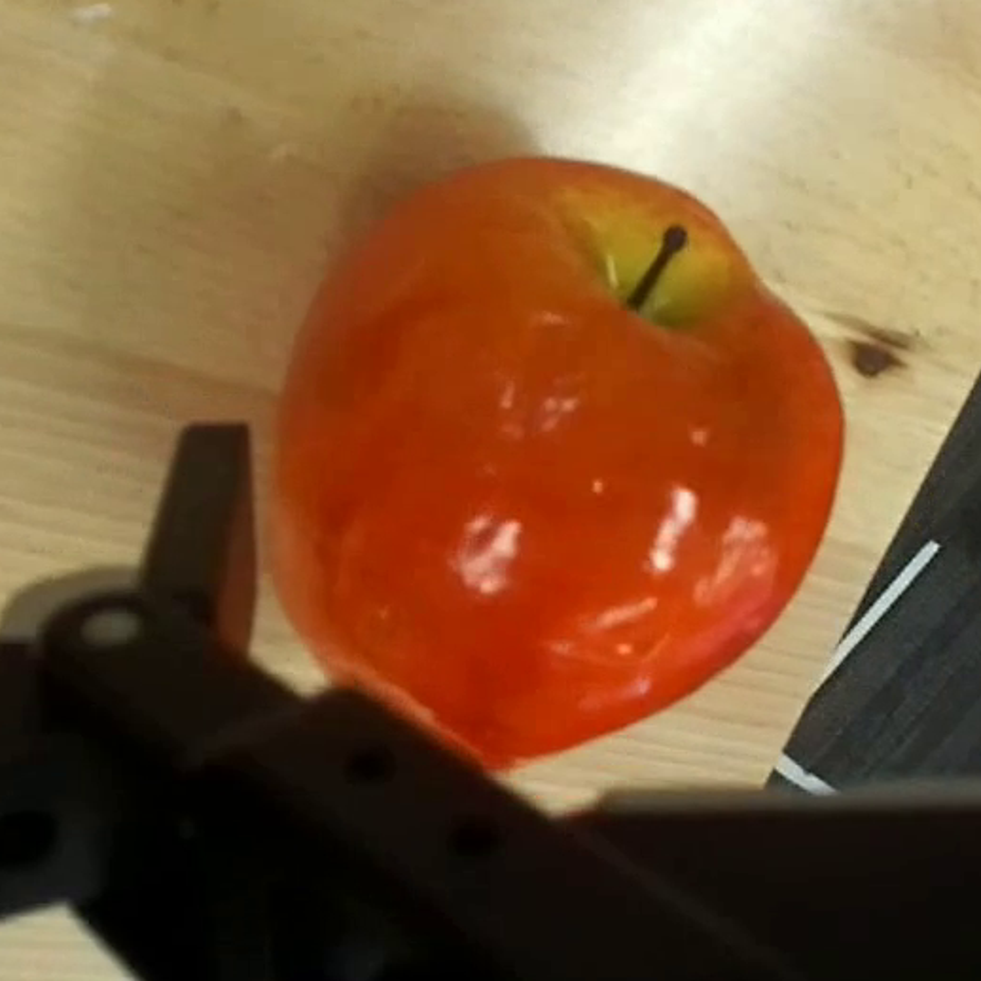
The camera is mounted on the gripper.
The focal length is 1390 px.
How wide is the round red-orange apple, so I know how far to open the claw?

0.075 meters

